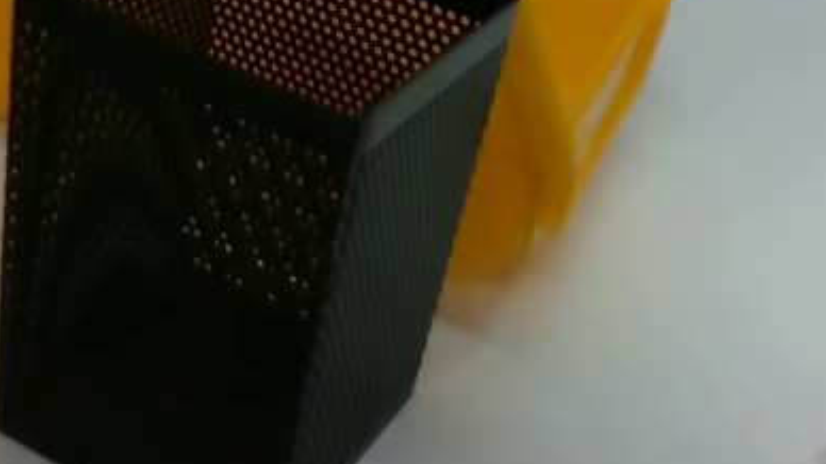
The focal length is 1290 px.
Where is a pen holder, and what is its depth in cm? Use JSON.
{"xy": [254, 88], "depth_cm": 21.2}
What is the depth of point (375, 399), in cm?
28.6
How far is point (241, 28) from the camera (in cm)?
29.3
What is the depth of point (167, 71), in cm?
22.0
